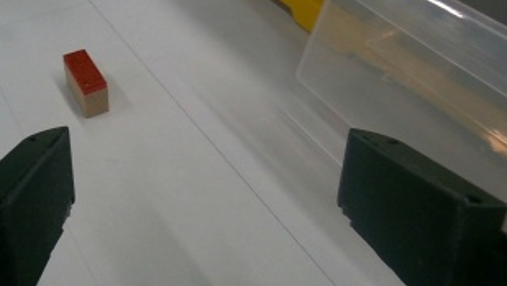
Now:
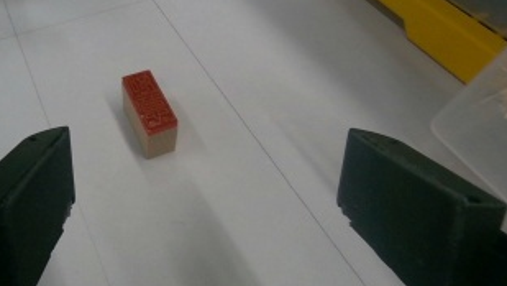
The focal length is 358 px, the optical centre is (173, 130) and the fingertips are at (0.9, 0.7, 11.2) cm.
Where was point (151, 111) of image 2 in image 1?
[85, 76]
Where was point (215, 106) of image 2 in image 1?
[141, 77]
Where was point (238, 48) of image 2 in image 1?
[160, 34]
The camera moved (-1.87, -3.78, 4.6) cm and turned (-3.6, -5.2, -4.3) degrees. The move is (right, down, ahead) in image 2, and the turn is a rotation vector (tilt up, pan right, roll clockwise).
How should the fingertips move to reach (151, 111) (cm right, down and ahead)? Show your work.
Match in image 1: (85, 76)
Lens distortion: small
With the camera's turn undone = (85, 76) rotated by (3.6, 5.2, 4.3) degrees = (123, 49)
Shift in y = 49 - 111 = -62 px
Pixels from centre = 49 - 130 = -81 px
Depth = (focal length × move down - pixels from centre × move ahead) / shift = (358 × (-3.78) - (-81) × 4.6) / (-62) = (-1353.24 - (-372.6)) / (-62) = -980.64 / (-62) = 15.8 cm
Right of the camera = (x - centre x) × depth / focal length = (151 - 173) × 15.8 / 358 = -1.0 cm
Down from the camera = (y - centre y) × depth / focal length = (111 - 130) × 15.8 / 358 = -0.8 cm
Offset = (right, down, depth) - fingertips = (-1.0, -0.8, 15.8) - (0.9, 0.7, 11.2) = (-1.9, -1.5, 4.6) cm
Would the fingertips close on that exact spot? no
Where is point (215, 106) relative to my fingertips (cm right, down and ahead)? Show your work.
Match in image 1: (141, 77)
Lens distortion: small
With the camera's turn undone = (141, 77) rotated by (3.6, 5.2, 4.3) degrees = (178, 53)
Shift in y = 53 - 106 = -53 px
Pixels from centre = 53 - 130 = -77 px
Depth = (focal length × move down - pixels from centre × move ahead) / shift = (358 × (-3.78) - (-77) × 4.6) / (-53) = (-1353.24 - (-354.2)) / (-53) = -999.04 / (-53) = 18.8 cm
Right of the camera = (x - centre x) × depth / focal length = (215 - 173) × 18.8 / 358 = 2.2 cm
Down from the camera = (y - centre y) × depth / focal length = (106 - 130) × 18.8 / 358 = -1.3 cm
Offset = (right, down, depth) - fingertips = (2.2, -1.3, 18.8) - (0.9, 0.7, 11.2) = (1.3, -2.0, 7.6) cm
Would the fingertips close on that exact spot? no
